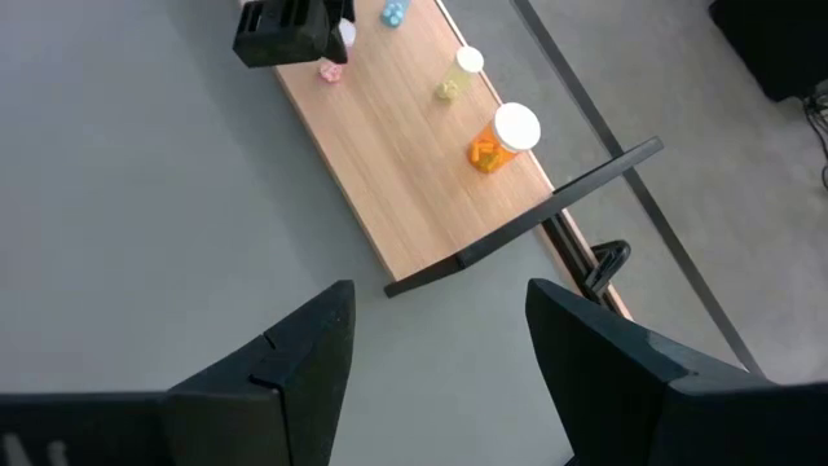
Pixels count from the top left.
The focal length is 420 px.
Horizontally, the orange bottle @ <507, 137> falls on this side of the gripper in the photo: right
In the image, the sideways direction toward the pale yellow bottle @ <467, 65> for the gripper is right.
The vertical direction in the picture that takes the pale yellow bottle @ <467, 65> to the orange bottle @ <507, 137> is down.
